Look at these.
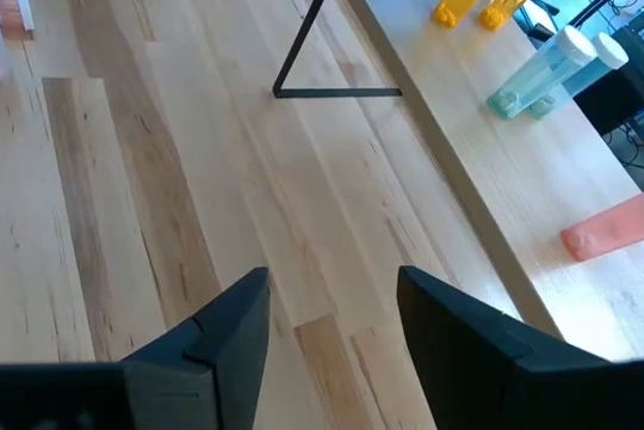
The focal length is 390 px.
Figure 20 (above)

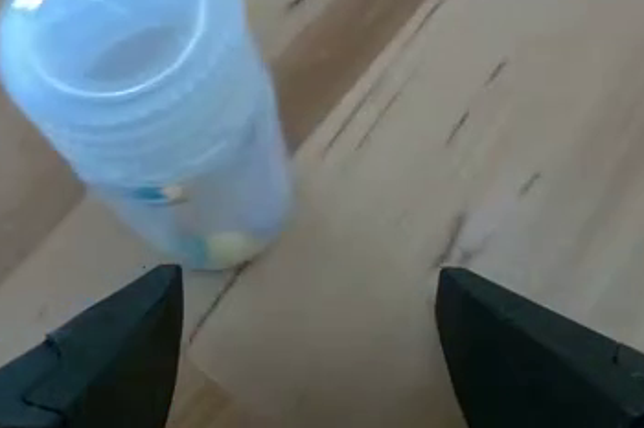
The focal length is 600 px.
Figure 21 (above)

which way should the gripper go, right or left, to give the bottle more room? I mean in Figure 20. left
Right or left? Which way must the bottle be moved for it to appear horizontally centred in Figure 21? right
